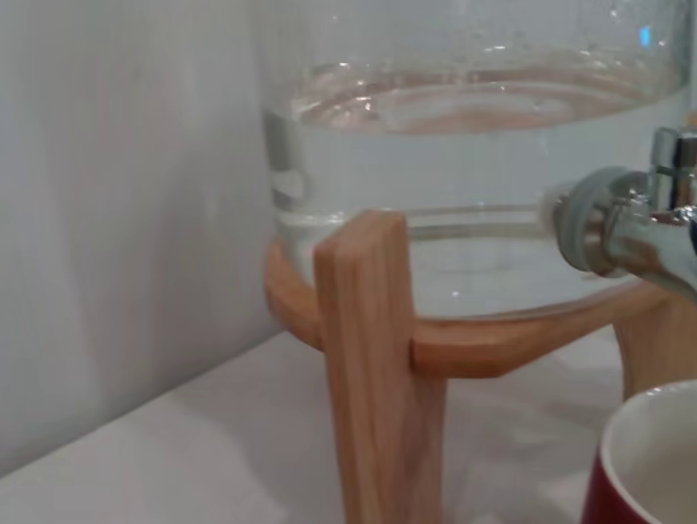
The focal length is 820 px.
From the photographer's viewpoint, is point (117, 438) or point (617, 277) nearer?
point (617, 277)

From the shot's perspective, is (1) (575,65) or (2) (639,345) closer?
(1) (575,65)

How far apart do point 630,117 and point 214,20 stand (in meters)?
0.237

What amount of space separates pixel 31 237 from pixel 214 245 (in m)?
0.100

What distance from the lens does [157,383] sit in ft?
1.432

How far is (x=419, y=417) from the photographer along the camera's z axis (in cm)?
26.1

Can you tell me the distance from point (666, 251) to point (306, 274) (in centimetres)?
11.9

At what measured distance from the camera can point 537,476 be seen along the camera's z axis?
0.343 meters

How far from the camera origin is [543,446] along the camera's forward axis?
36.1cm

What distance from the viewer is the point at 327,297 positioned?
0.222 metres

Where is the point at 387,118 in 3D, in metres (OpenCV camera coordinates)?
(0.011, -0.042, 0.237)

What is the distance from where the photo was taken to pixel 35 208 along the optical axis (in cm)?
36.6

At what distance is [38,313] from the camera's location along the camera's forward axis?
380mm

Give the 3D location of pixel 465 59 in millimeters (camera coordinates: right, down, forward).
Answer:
(32, -55, 224)

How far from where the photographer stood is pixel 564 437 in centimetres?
36.5

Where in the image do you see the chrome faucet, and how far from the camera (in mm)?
(680, 234), 219 mm

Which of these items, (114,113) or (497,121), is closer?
(497,121)
